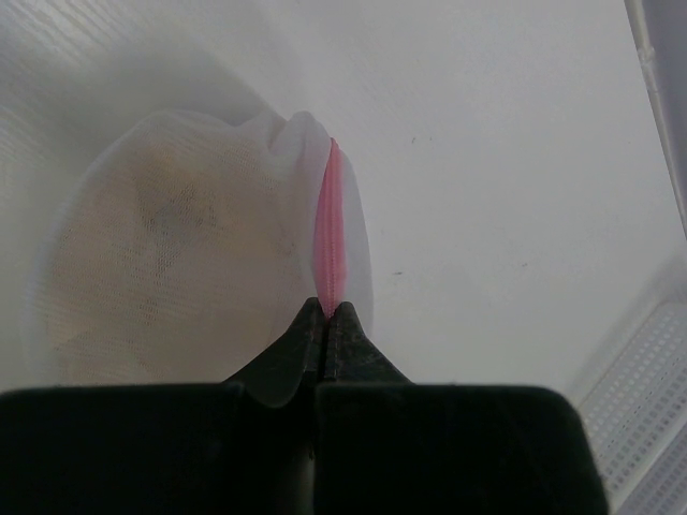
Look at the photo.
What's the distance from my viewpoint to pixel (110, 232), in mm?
217 mm.
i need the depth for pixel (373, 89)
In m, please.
0.261 m.
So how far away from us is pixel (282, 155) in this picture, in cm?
22.7 cm.
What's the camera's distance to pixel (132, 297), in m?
0.229 m.
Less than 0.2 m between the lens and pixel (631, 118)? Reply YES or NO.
NO.
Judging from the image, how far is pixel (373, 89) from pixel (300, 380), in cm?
22.6 cm.
